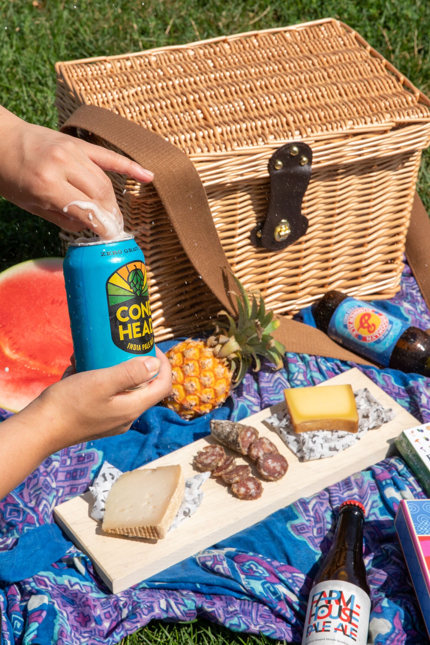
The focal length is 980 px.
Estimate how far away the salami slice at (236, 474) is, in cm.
111.6
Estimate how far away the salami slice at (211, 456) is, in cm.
113.2
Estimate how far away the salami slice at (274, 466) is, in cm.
112.1
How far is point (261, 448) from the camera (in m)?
1.141
